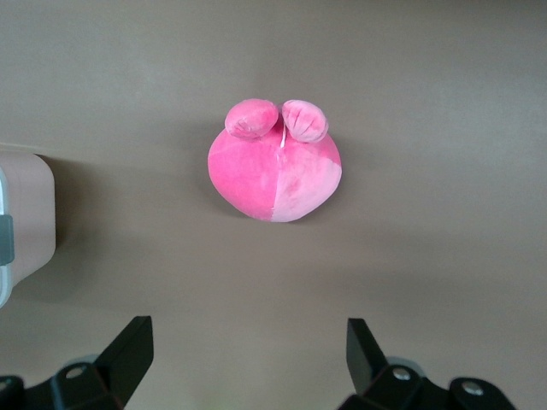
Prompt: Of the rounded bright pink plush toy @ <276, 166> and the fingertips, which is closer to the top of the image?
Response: The rounded bright pink plush toy @ <276, 166> is closer to the top edge than the fingertips.

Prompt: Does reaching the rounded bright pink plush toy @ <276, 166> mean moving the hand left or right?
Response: Right, I think.

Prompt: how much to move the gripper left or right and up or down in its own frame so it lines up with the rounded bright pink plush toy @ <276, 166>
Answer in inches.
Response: It's 0.6 in right and 3.1 in up in the gripper's frame.

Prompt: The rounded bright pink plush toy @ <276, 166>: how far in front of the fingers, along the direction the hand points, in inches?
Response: 9.4 in ahead.

